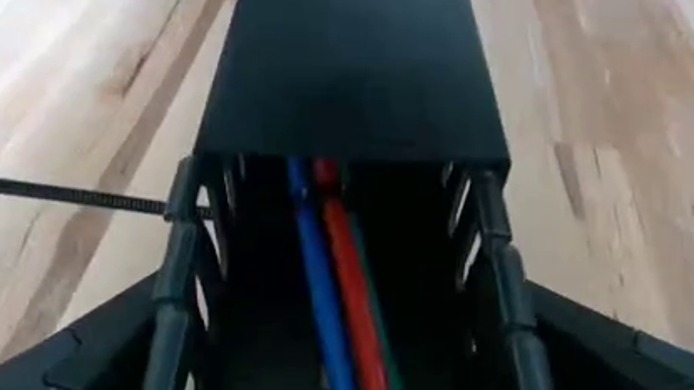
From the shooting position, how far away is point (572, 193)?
0.152m

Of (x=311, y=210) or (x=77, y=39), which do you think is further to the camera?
(x=77, y=39)

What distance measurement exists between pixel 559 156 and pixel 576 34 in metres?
0.067

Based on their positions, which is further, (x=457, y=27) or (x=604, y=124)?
(x=604, y=124)

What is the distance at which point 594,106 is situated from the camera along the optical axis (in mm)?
177

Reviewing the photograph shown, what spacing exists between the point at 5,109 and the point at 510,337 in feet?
0.568

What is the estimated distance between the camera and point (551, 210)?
14.8 centimetres

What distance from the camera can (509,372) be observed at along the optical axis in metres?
0.079

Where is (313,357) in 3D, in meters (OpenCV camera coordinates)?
(-0.007, 0.034, 0.113)

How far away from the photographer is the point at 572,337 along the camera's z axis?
7.7cm

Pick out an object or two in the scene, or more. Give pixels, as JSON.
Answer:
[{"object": "cables", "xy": [328, 310]}]

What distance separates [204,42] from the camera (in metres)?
0.201

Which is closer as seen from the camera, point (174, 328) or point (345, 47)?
point (174, 328)

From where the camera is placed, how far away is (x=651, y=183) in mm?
156

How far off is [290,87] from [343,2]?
32 mm

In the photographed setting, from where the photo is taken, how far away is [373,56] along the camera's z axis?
11.1cm

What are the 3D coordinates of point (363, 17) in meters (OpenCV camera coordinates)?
(0.003, -0.039, 0.120)

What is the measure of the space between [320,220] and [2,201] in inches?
3.77
